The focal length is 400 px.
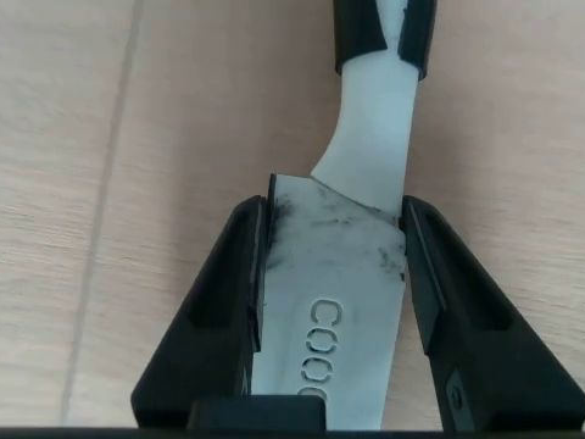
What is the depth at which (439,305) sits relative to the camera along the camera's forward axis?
0.092 m

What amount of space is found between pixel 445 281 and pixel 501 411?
0.033 metres

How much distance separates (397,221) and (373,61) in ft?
0.158

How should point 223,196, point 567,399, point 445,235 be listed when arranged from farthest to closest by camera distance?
point 223,196, point 445,235, point 567,399

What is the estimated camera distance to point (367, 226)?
0.119 metres

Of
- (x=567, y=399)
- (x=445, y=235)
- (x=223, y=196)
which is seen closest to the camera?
(x=567, y=399)

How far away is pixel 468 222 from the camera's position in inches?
5.86

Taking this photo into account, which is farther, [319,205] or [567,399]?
[319,205]

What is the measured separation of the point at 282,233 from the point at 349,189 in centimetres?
2.4

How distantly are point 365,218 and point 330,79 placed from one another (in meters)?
0.064

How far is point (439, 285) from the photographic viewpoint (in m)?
0.096

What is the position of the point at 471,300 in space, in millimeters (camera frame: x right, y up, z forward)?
(43, -19, 94)

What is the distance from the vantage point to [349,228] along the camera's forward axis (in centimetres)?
11.8

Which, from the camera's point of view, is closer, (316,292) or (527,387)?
(527,387)

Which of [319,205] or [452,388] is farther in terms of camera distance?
[319,205]

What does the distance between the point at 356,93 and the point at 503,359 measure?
8.1cm

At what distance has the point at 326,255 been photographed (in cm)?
11.6

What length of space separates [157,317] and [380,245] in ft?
0.297

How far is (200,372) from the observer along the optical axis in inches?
2.81

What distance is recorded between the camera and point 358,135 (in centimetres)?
11.7

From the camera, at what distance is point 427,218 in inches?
4.52

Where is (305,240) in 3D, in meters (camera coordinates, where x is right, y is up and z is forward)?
(0.004, -0.006, 0.118)

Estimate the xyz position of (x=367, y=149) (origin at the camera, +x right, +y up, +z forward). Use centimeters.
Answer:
(2.2, 2.1, 11.7)
